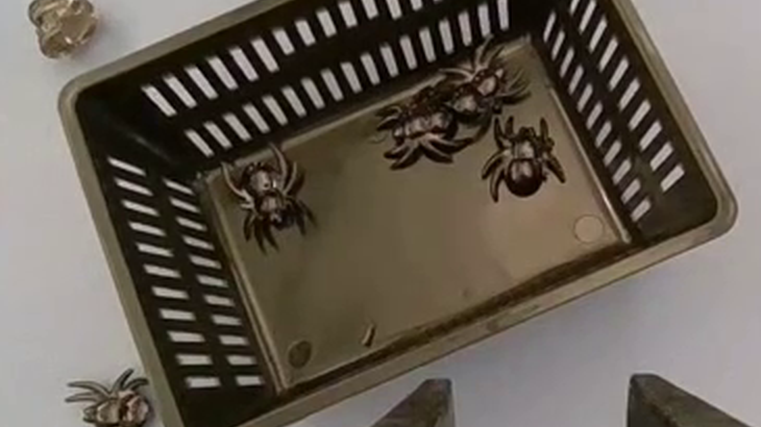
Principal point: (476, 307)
Using camera axes x right, y up, z forward, what displacement in cm would take the gripper's fingertips to the black spider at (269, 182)?
Answer:
[-7.9, 6.0, 12.3]
